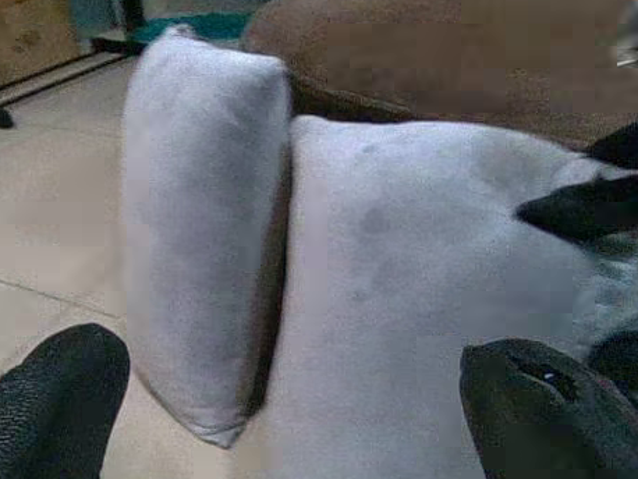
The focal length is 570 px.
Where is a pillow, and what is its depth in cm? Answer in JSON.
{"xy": [208, 107], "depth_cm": 49.1}
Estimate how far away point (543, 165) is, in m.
0.35
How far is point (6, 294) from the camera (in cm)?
90.4
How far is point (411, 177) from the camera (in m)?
0.38
